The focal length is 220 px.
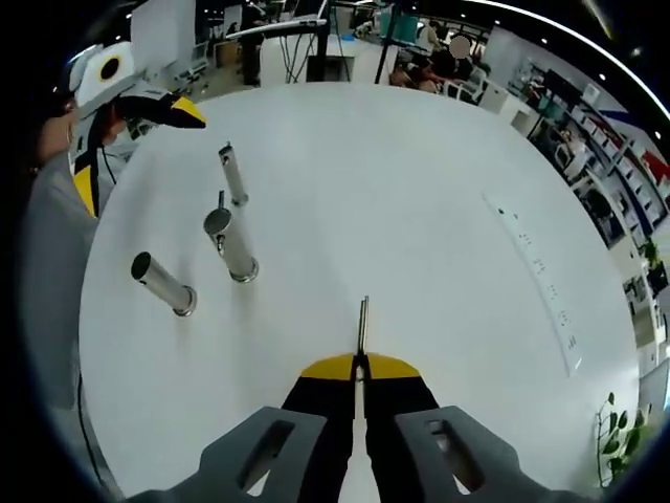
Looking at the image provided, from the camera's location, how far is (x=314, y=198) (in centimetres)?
21.7

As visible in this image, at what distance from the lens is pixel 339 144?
0.274 metres

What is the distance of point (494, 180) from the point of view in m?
0.302

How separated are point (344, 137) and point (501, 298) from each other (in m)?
0.285

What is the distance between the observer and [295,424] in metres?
0.048

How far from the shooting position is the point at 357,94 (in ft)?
1.299

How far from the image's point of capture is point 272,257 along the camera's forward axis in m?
0.178

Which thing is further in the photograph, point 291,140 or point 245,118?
point 245,118

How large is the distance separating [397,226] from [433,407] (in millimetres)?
176

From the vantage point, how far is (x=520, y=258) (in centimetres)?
22.3

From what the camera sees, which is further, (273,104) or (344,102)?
(344,102)

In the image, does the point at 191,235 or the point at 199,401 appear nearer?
the point at 199,401

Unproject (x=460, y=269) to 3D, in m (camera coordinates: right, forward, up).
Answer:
(0.109, 0.199, -0.014)

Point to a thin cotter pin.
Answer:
(363, 324)

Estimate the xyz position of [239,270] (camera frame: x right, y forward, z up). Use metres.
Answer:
(-0.081, 0.150, -0.011)

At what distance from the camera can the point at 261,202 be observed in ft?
0.674

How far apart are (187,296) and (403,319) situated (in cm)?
17.1

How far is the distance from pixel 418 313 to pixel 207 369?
172mm

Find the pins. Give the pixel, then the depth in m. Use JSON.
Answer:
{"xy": [232, 244], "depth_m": 0.124}
